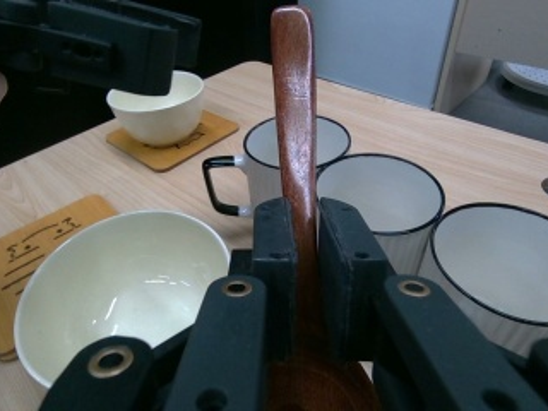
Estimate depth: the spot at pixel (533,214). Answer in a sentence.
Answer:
The camera's distance to the spot at pixel (533,214) comes out to 22.8 centimeters.
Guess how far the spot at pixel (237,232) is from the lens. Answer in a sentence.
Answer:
Along the camera's viewing axis, the spot at pixel (237,232) is 36.5 centimeters out.
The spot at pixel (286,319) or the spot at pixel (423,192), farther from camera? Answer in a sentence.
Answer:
Between the spot at pixel (286,319) and the spot at pixel (423,192), the greater distance from the camera belongs to the spot at pixel (423,192).
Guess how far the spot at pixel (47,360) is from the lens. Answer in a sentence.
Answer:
The range from the camera to the spot at pixel (47,360) is 19.6 centimeters.
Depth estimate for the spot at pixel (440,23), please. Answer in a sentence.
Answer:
The distance between the lens and the spot at pixel (440,23) is 139.7 centimeters.
